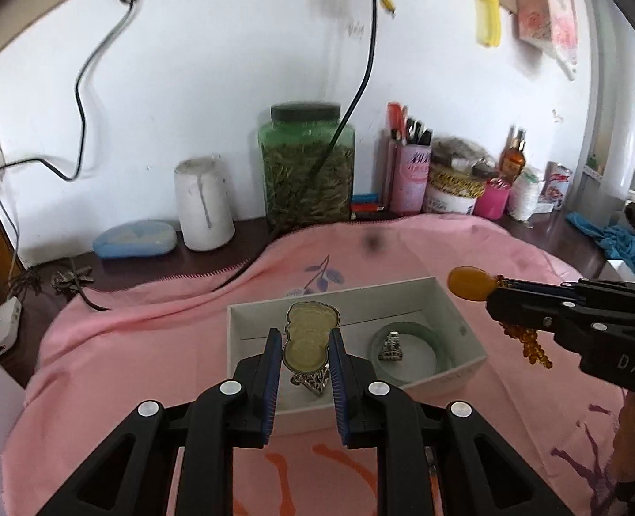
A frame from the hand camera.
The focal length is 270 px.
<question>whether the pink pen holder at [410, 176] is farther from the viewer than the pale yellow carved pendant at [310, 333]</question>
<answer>yes</answer>
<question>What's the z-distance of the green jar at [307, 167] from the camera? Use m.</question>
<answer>0.302 m</answer>
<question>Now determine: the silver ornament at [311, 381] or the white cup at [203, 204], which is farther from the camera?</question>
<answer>the white cup</answer>
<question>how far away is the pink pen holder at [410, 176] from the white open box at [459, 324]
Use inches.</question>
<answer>9.5 in</answer>
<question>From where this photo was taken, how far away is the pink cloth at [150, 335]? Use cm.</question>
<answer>22.1 cm</answer>
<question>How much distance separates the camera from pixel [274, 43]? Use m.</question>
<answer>0.267 m</answer>
